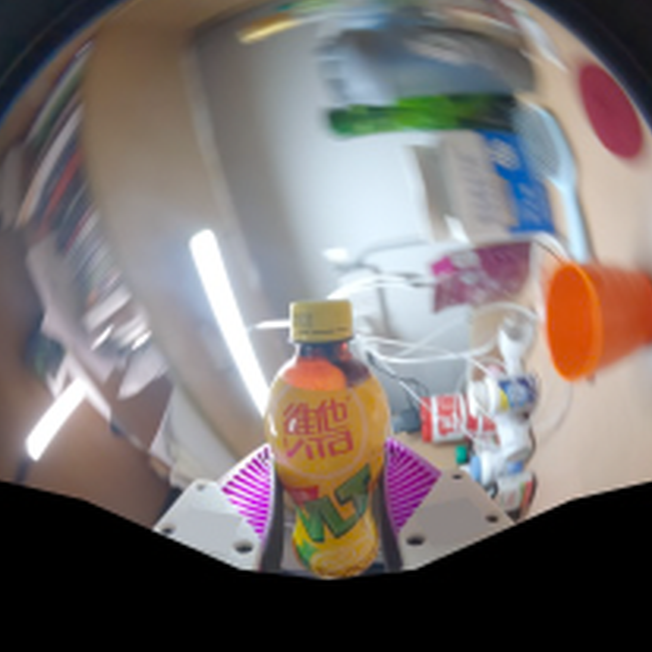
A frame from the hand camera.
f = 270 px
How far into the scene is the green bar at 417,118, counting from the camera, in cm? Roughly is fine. 24 cm
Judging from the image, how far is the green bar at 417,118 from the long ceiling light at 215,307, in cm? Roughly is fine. 33 cm
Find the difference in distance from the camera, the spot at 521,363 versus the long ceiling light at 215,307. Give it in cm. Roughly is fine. 6 cm
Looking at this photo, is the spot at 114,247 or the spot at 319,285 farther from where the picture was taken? the spot at 319,285
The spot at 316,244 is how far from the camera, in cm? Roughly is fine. 57 cm
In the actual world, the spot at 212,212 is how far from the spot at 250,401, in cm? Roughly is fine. 31 cm
